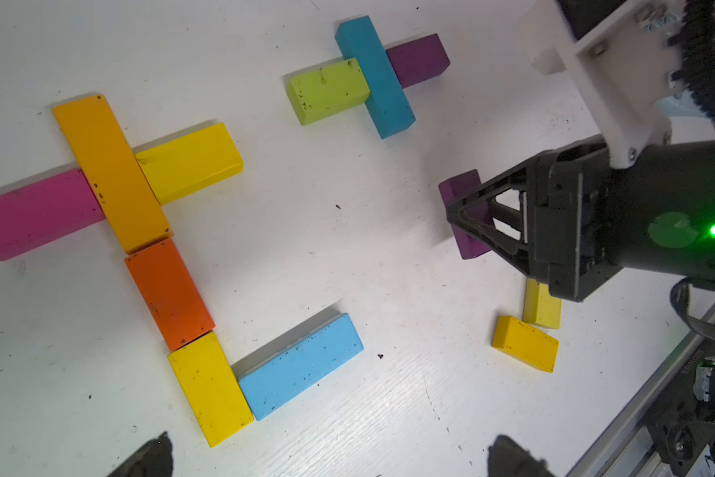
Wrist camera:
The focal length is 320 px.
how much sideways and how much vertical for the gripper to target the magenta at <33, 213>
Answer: Left: 16.8 centimeters and up: 3.2 centimeters.
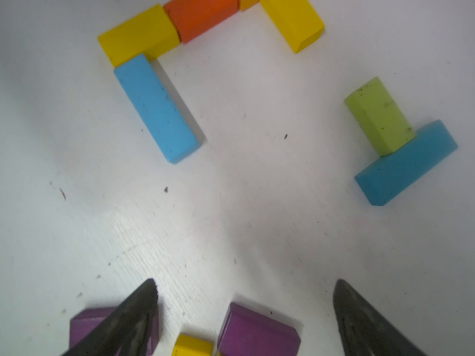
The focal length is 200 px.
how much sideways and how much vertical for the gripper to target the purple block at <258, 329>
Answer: Right: 1.3 centimeters and down: 7.8 centimeters.
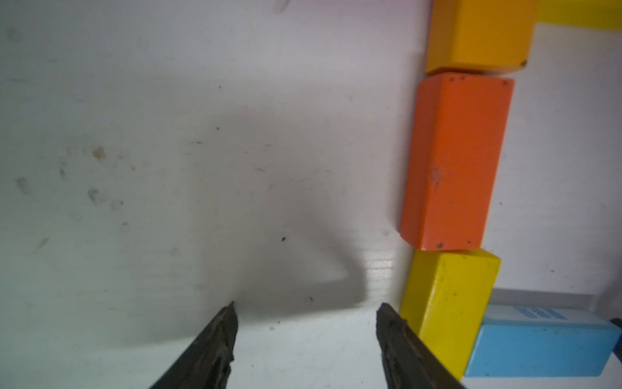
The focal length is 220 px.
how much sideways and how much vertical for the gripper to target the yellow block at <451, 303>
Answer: Right: 5.8 centimeters and up: 1.1 centimeters.
